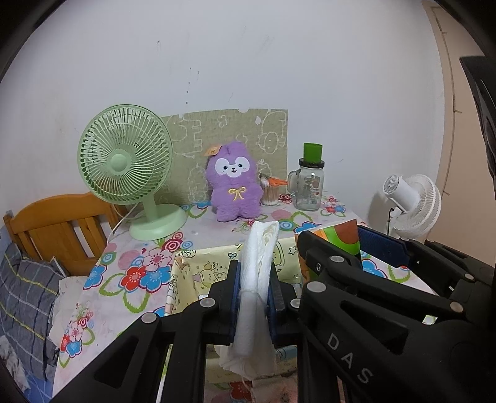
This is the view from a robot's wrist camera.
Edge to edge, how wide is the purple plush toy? 121 millimeters.
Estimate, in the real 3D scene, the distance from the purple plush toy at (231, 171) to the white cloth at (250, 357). 453 millimeters.
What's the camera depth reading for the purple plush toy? 481 millimeters.
